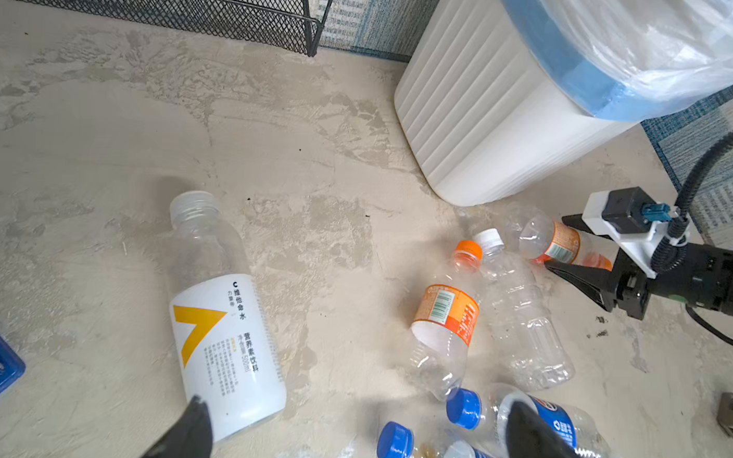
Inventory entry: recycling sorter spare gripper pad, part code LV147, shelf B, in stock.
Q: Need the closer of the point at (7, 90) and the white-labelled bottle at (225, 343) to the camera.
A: The white-labelled bottle at (225, 343) is closer.
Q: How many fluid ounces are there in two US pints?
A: Two US pints equal 32 US fluid ounces.
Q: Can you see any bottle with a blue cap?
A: Yes, near the bottom.
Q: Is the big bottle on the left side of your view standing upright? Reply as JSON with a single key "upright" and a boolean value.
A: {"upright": false}
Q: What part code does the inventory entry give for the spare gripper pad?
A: LV147
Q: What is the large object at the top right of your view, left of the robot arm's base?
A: It is a white ribbed trash bin with a blue rim and a clear plastic liner.
